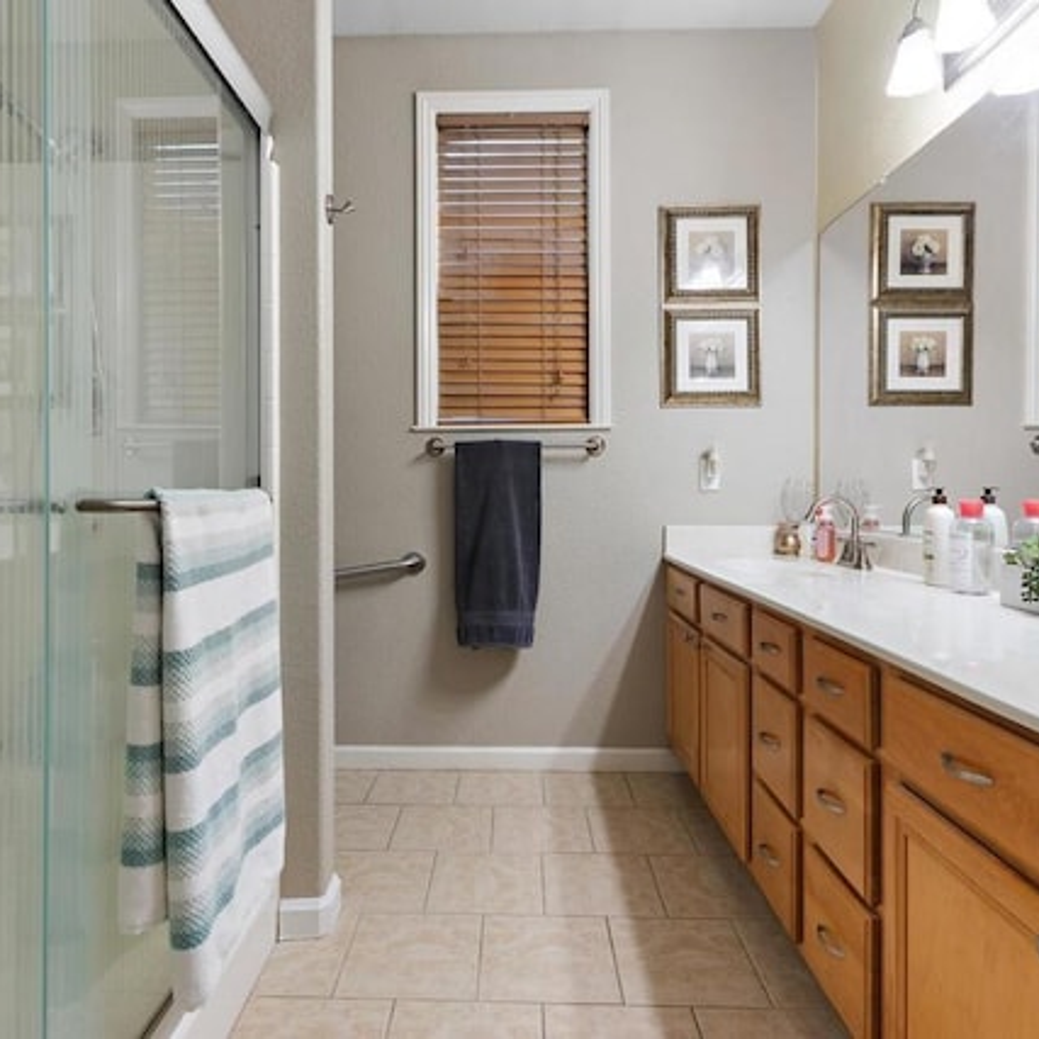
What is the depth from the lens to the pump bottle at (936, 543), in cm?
189.1
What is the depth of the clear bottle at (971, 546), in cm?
176.0
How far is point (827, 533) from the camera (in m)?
2.480
